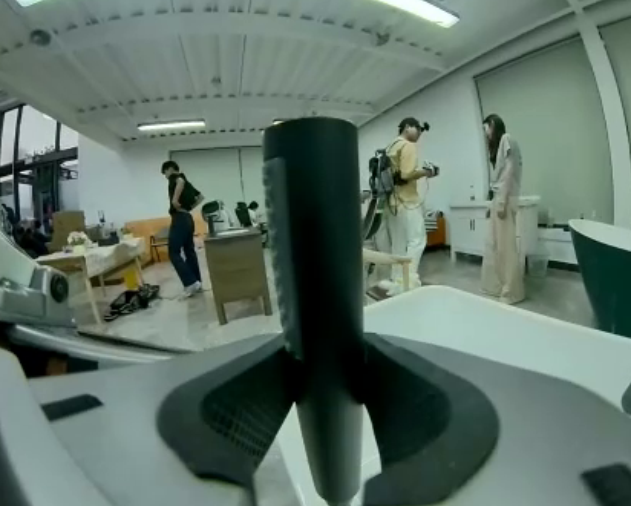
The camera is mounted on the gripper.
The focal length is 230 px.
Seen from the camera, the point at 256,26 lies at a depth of 1.55 m.
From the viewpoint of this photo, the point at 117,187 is 4.02 m away.
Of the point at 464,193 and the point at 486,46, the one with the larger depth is the point at 464,193.
